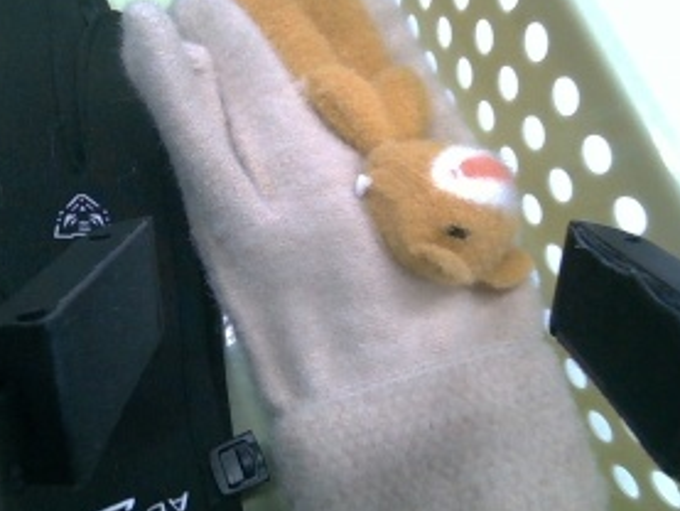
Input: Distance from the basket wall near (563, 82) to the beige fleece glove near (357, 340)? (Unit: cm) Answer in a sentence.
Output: A straight line from the beige fleece glove near (357, 340) to the basket wall near (563, 82) would be 7.4 cm long.
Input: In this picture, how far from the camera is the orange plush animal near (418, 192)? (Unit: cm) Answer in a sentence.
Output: From the lens, the orange plush animal near (418, 192) is about 12.4 cm away.
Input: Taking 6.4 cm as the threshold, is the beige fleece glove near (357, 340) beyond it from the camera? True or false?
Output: True
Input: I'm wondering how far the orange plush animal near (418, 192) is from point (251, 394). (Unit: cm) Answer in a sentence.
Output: Between point (251, 394) and the orange plush animal near (418, 192), the distance is 7.5 cm.
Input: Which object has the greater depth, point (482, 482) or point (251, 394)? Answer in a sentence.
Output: Between point (482, 482) and point (251, 394), the one lying at greater depth is point (251, 394).
